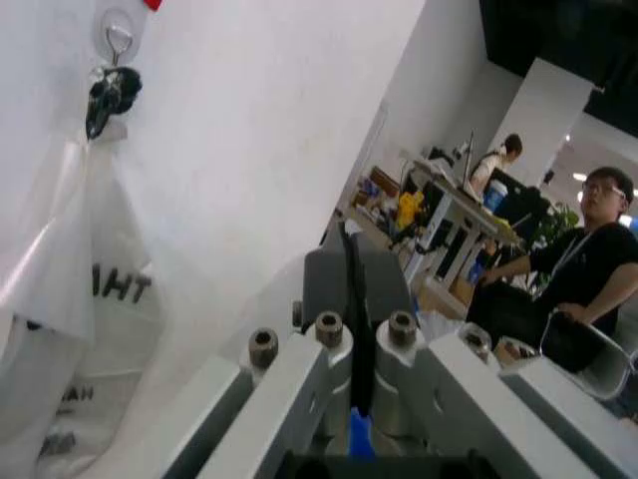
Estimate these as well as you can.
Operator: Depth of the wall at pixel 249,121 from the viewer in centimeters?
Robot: 44.2cm
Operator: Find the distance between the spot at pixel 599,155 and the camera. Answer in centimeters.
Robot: 459.3cm
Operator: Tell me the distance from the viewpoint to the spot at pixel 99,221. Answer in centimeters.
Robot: 33.1cm
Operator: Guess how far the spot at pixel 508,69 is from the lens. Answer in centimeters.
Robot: 505.3cm
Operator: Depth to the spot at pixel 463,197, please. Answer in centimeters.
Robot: 164.7cm
